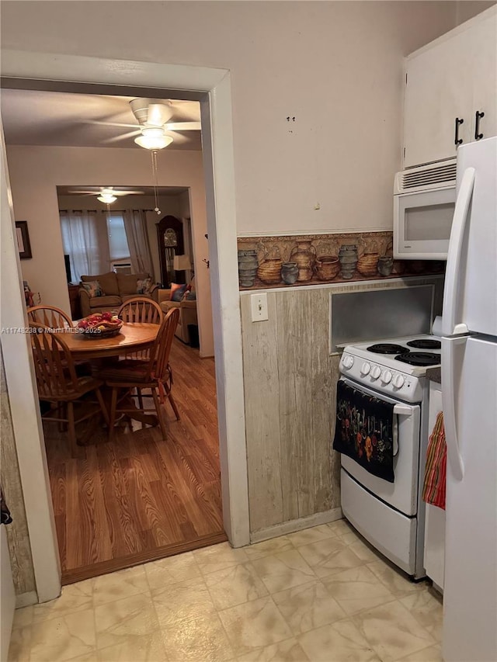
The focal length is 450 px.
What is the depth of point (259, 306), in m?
2.014
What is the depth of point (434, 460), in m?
1.623
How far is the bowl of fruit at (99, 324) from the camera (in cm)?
356.8
